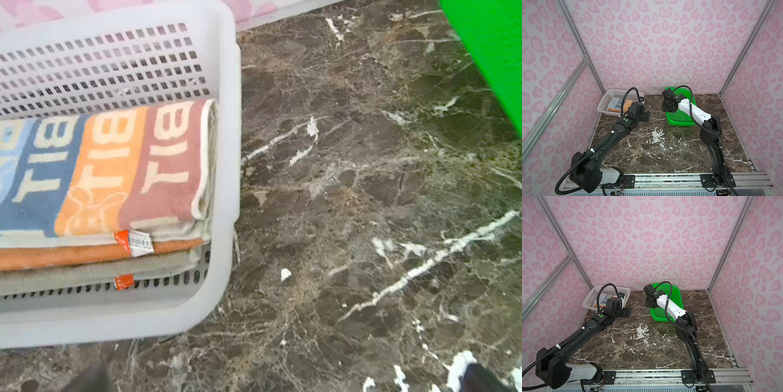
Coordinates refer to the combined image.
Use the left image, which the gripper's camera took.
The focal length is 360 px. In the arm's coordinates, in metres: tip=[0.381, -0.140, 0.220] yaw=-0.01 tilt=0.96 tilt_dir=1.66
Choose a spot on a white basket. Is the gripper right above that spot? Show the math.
White basket: at (3, 331)
Where the gripper would land: (319, 385)
Gap right in the picture: about -0.189 m
Gap up in the picture: about 0.031 m
Picture right, in the arm's axes = (cos(yaw), sin(yaw)) = (cos(-0.01), sin(-0.01)) = (1.000, -0.010)
Picture up, in the arm's axes = (-sin(yaw), cos(yaw)) = (0.010, 1.000)
Move = gap right * picture right + gap up * picture up = -0.189 * (1.000, -0.010) + 0.031 * (0.010, 1.000) = (-0.189, 0.033) m
New position = tip + move = (0.381, -0.140) + (-0.189, 0.033) = (0.192, -0.107) m
Distance to move = sqrt((-0.189)^2 + 0.033^2) = 0.192 m
Lined up (within 0.02 m)? 0.192 >= 0.02, so no
